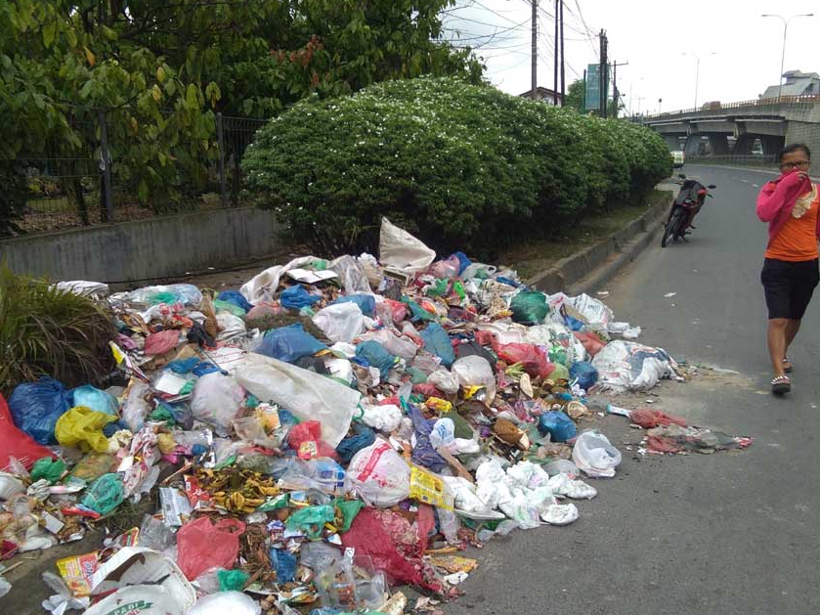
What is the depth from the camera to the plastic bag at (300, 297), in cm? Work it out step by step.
Edges: (279, 303), (319, 294)
Actual span across the view ≈ 31.4 cm
Span in the image = √((319 - 279)² + (303 - 294)²) = 41 px
Focal length ≈ 800 px
Distance from the camera = focal length · actual span / span in the image = 800 · 31.4 / 41 = 612.7 cm
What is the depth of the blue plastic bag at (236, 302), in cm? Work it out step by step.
Edges: (218, 292), (252, 307)
Actual span across the view ≈ 28.4 cm
Span in the image = √((252 - 218)² + (307 - 292)²) = 37 px
Distance from the camera = focal length · actual span / span in the image = 800 · 28.4 / 37 = 614.1 cm
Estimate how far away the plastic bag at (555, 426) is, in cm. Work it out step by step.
Edges: (538, 427), (576, 427)
Actual span across the view ≈ 24.5 cm
Span in the image = 576 - 538 = 38 px
Distance from the camera = focal length · actual span / span in the image = 800 · 24.5 / 38 = 515.8 cm
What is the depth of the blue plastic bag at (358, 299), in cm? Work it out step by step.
Edges: (331, 301), (375, 315)
Actual span across the view ≈ 34.5 cm
Span in the image = √((375 - 331)² + (315 - 301)²) = 46 px
Distance from the camera = focal length · actual span / span in the image = 800 · 34.5 / 46 = 600.0 cm
